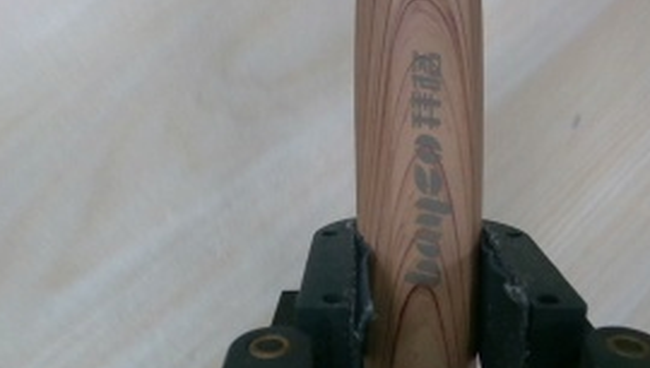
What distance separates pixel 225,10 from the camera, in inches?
9.6 inches.
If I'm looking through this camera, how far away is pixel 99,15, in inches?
9.6 inches.
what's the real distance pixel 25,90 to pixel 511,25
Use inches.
8.5 inches.
